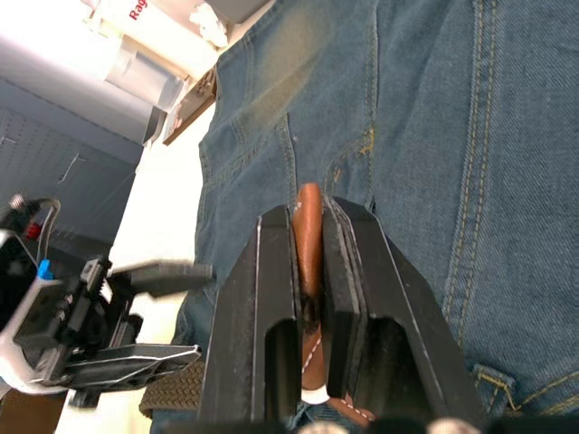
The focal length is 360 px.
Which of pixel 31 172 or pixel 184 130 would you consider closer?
pixel 184 130

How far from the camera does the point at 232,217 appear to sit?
352 mm

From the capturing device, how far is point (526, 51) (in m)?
0.170

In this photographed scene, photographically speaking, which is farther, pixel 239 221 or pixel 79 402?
pixel 239 221

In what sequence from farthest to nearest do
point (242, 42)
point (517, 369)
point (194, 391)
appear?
point (242, 42)
point (194, 391)
point (517, 369)

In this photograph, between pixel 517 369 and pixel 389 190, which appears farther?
pixel 389 190

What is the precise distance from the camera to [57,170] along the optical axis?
0.943 meters

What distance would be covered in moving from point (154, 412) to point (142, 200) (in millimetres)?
439

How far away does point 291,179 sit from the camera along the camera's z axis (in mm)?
293

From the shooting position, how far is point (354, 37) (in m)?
0.288

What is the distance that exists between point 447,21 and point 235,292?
21.7 centimetres

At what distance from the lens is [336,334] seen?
0.203 feet

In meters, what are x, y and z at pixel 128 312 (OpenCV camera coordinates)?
(-0.103, 0.062, 0.227)

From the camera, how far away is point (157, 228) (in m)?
0.524

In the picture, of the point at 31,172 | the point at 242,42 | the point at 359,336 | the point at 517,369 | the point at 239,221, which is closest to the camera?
the point at 359,336

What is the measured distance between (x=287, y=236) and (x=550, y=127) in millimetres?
145

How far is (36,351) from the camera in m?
0.193

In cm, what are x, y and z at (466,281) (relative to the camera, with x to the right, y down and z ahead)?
(7.8, 2.9, 15.6)

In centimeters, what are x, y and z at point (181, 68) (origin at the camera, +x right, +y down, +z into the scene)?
(-19.0, -25.9, 63.1)

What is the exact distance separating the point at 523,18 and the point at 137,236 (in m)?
0.566

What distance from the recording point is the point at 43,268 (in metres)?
0.199

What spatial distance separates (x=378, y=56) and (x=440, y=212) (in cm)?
13.6

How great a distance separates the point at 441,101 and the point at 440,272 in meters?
0.095
